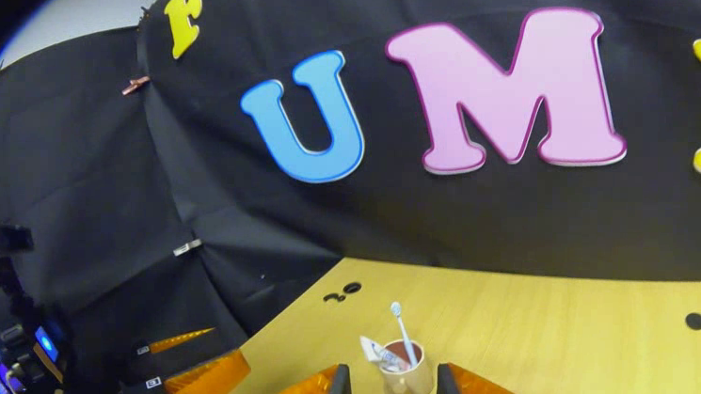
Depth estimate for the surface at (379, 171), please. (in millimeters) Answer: 622mm
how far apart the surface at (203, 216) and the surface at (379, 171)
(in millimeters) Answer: 626mm
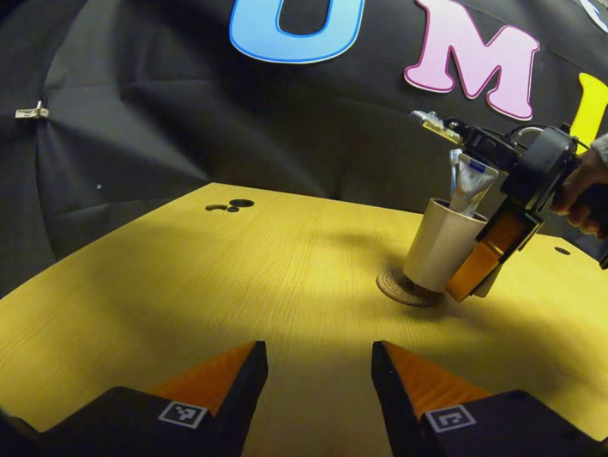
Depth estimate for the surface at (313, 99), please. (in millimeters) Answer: 549mm
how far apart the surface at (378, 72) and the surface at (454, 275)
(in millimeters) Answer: 496mm
